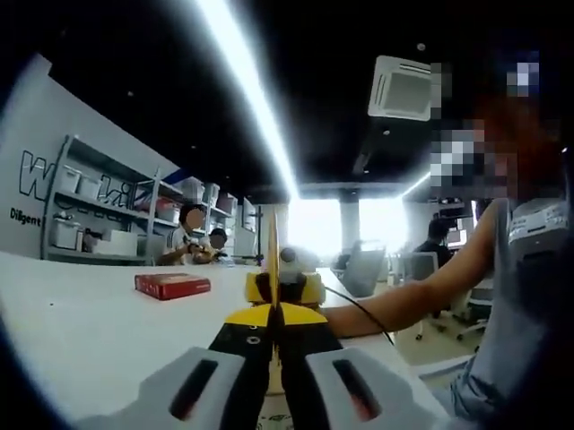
So how far away from us is the point at <276, 167> in this picture? No need to be exact. Spell it out. four hundred thirteen centimetres
Distance between the red box at pixel <172, 285> and the point at <319, 180> please
No need to be exact. Spell it out. four hundred fifty-two centimetres
Can you tell me which is farther away, the red box at pixel <172, 285> or the point at <421, 194>? the point at <421, 194>
How far from the camera would you say the point at <265, 141> is? No need to be exact. Spell it out. three hundred thirteen centimetres
Can you tell how far the point at <319, 180> is from the camera? No need to be exact. Spell it out. four hundred sixty-six centimetres
Can you tell me which is farther away, the point at <125, 212> or the point at <424, 195>? the point at <424, 195>
Compute the norm of the vector from the point at <151, 189> to the point at <265, 141>. No need to be exact. Spell it out. two hundred twenty-two centimetres
please estimate depth for the point at <151, 189>
No need to be exact. Spell it out. two hundred seventy centimetres
